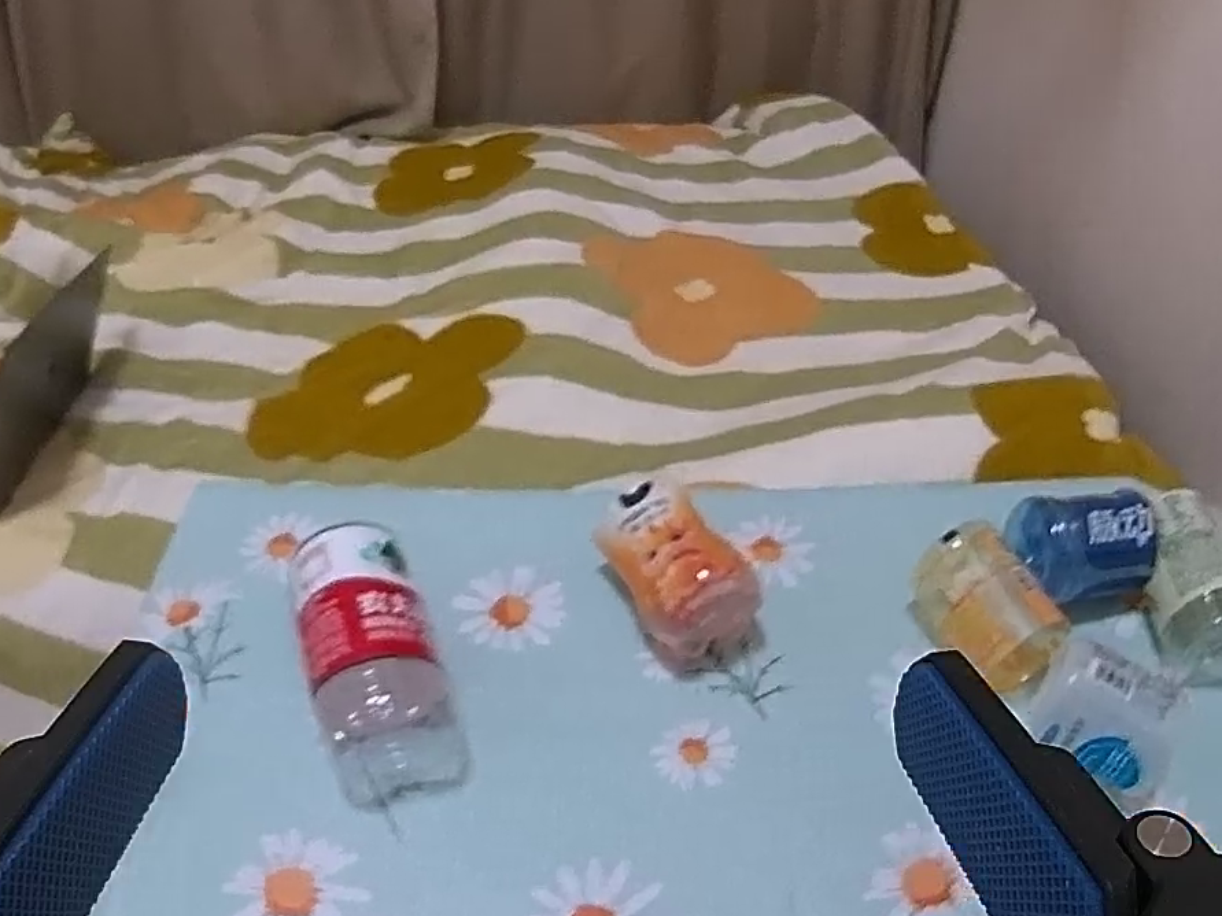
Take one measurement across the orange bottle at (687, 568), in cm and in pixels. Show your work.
Physical size ~ 6.0 cm
Edge pixels: (628, 601), (733, 544)
Apparent size = sqrt((733 - 628)**2 + (601 - 544)**2) = 119 px
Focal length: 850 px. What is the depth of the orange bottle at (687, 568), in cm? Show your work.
Distance from the camera = focal length * physical size / apparent size = 850 * 6.0 / 119 = 42.9 cm
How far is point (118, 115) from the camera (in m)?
1.513
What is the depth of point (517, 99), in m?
1.556
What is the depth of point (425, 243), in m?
1.141
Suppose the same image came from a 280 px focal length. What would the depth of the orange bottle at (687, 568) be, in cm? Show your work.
Distance from the camera = focal length * physical size / apparent size = 280 * 6.0 / 119 = 14.1 cm
